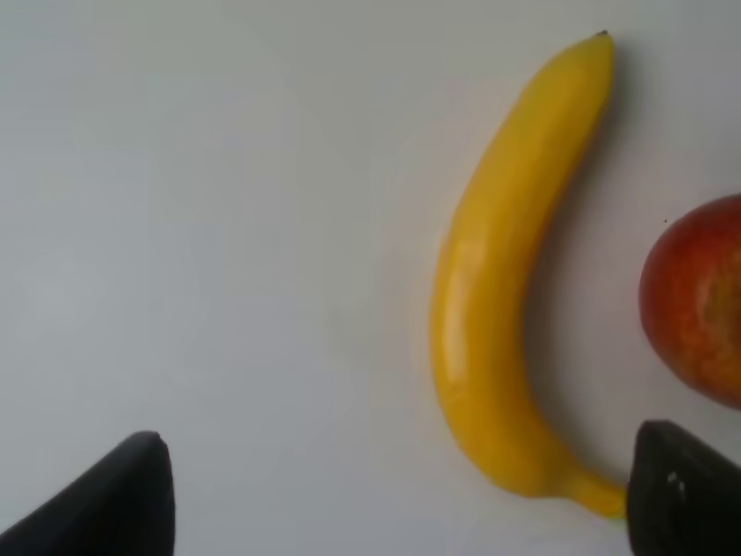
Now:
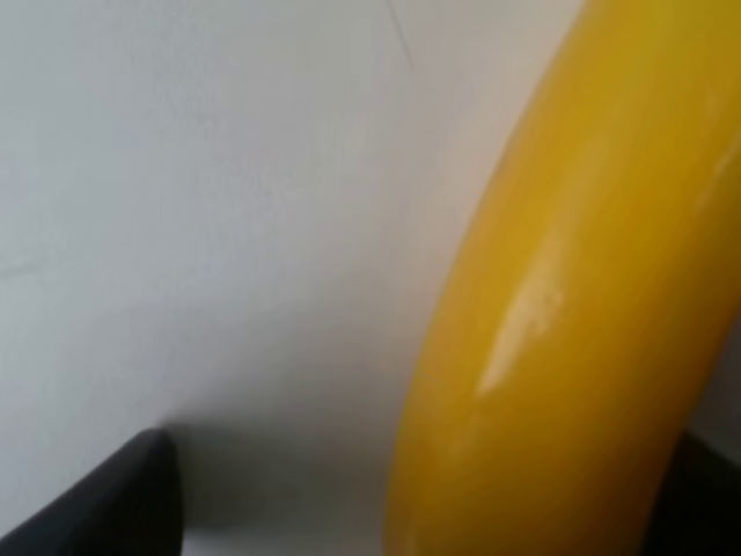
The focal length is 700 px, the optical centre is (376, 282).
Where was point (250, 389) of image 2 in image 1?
[373, 277]
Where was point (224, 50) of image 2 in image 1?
[372, 145]
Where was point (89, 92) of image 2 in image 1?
[323, 159]
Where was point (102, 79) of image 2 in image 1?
[328, 155]
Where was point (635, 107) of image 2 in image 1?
[510, 156]
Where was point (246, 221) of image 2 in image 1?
[375, 208]
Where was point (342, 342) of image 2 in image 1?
[411, 258]
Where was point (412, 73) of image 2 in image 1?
[440, 153]
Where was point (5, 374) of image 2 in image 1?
[279, 266]
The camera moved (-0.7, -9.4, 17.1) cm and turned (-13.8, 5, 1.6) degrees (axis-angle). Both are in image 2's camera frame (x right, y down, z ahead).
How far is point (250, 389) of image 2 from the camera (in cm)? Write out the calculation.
In image 1: (373, 277)
Lens distortion: small
Without the rotation = (373, 277) rotated by (13.8, -5, -1.6) degrees = (308, 105)
Parallax in y = 105 − 389 = -284 px
Pixels from centre = 105 − 282 = -177 px
Depth = (focal length × move down − pixels from centre × move ahead) / parallax = (700 × (-9.4) − (-177) × 17.1) / (-284) = (-6580 − (-3026.7)) / (-284) = -3553.3 / (-284) = 12.5 cm
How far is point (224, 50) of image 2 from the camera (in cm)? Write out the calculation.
In image 1: (372, 145)
Lens distortion: small
Without the rotation = (372, 145) rotated by (13.8, -5, -1.6) degrees = (301, -43)
Parallax in y = -43 − 50 = -93 px
Pixels from centre = -43 − 282 = -325 px
Depth = (focal length × move down − pixels from centre × move ahead) / parallax = (700 × (-9.4) − (-325) × 17.1) / (-93) = (-6580 − (-5557.5)) / (-93) = -1022.5 / (-93) = 11.0 cm
